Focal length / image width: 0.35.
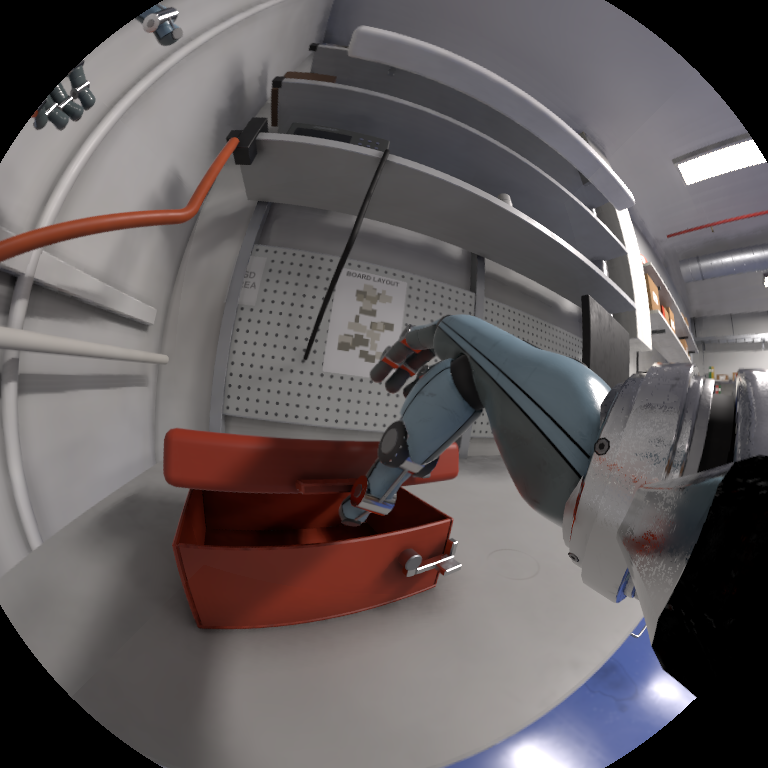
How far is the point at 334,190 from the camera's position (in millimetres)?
561

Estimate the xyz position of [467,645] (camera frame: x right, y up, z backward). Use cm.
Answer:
(6.5, -20.5, -13.0)

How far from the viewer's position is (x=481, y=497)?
0.476 metres

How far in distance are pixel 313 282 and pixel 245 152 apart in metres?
0.388

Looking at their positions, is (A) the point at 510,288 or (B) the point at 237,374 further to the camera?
(A) the point at 510,288

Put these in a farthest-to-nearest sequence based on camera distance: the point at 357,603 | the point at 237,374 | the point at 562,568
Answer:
the point at 237,374 → the point at 562,568 → the point at 357,603

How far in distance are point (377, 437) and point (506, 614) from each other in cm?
61.9

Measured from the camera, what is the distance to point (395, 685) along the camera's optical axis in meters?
0.093

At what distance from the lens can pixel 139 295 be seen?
414mm

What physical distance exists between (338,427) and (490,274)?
0.753 m

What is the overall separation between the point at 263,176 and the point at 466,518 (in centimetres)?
87.2

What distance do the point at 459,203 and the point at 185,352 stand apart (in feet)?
2.739

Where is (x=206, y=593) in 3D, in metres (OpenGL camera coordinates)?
(-0.116, -0.137, -0.108)

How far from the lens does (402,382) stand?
24.7cm

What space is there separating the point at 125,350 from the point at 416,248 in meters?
0.832

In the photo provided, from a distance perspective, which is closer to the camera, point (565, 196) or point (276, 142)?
point (276, 142)

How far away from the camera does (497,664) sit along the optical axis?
10.4 centimetres

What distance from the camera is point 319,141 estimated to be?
1.294ft

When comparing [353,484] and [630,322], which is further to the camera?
[630,322]

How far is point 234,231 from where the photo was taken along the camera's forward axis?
2.029 feet

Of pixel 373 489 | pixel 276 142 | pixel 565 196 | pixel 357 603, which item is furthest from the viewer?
pixel 565 196

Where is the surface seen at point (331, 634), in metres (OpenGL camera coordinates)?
(-0.040, -0.191, -0.137)

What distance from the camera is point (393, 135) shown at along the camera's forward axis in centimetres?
58.3
